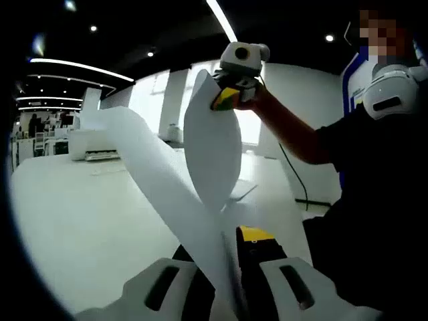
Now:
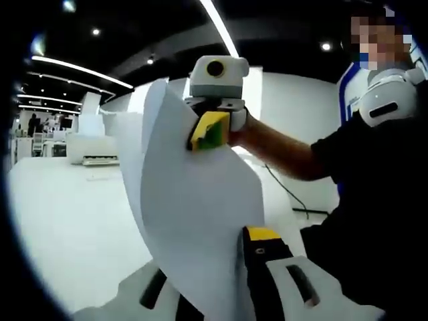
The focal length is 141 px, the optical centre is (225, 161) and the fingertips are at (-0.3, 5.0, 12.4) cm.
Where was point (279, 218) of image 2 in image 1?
[281, 209]
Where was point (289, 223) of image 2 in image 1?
[291, 215]
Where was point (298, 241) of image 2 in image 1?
[299, 234]
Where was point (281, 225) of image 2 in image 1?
[283, 216]
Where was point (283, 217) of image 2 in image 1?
[285, 209]
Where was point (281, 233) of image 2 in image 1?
[283, 224]
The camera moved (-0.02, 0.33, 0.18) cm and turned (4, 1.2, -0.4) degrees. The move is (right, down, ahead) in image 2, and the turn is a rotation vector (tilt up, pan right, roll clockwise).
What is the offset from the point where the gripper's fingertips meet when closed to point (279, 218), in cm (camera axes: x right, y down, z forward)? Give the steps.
Match in image 1: (281, 209)
Lens distortion: too large to triangulate
Depth by eye: about 29.0 cm
Right of the camera: about 12.5 cm
Down from the camera: about 13.1 cm
From the fingertips = (right, down, depth) - fingertips = (12.5, 13.1, 29.0) - (-0.3, 5.0, 12.4) = (12.8, 8.1, 16.6) cm
Would closing now pinch that exact spot? no
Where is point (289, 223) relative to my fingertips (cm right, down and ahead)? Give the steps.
Match in image 1: (291, 215)
Lens distortion: too large to triangulate
Depth by eye: about 26.0 cm
Right of the camera: about 14.0 cm
Down from the camera: about 13.4 cm
From the fingertips = (right, down, depth) - fingertips = (14.0, 13.4, 26.0) - (-0.3, 5.0, 12.4) = (14.3, 8.4, 13.6) cm
Would closing now pinch that exact spot? no
